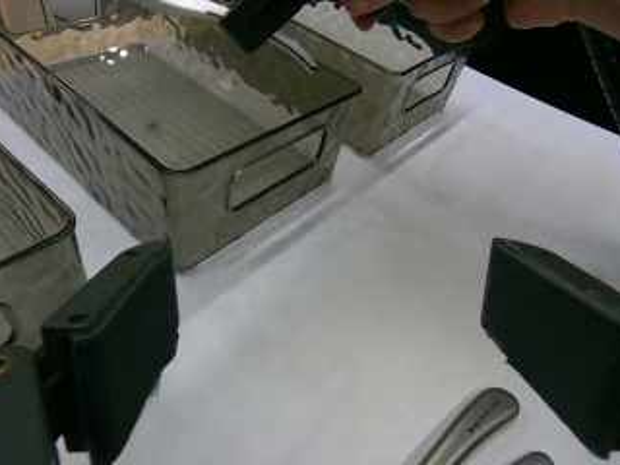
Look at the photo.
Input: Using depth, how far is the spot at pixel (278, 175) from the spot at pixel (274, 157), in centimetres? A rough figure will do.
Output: 2 centimetres.
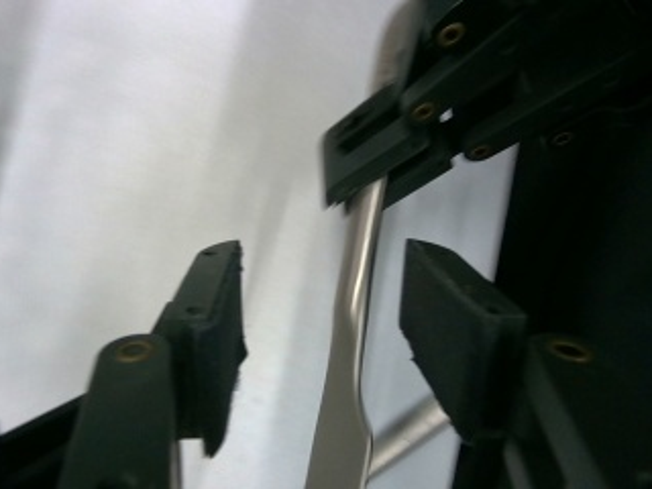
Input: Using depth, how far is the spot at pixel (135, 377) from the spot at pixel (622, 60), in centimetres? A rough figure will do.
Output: 10 centimetres.
